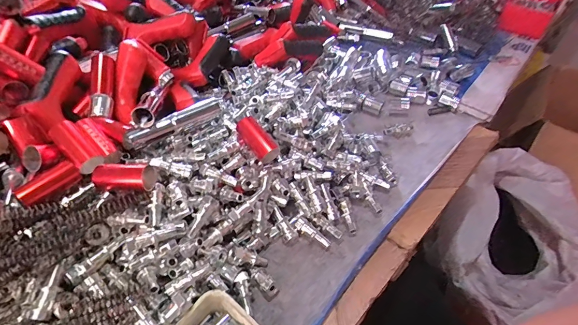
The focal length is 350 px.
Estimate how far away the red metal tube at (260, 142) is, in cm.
46.7
